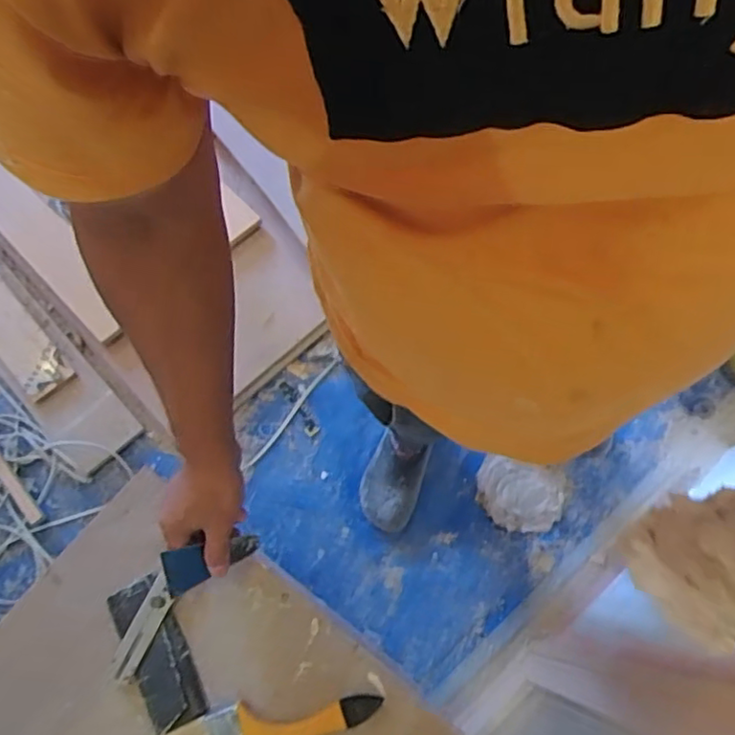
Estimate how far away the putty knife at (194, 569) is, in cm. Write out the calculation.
Edge pixels: (164, 577), (256, 536)
Physical span parallel to the image plane ≈ 10.2 cm
Span in pixels = √((256 - 164)² + (577 - 536)²) = 101 px
Focal length ≈ 630 px
Depth = focal length · physical span / span in pixels = 630 · 10.2 / 101 = 63.6 cm
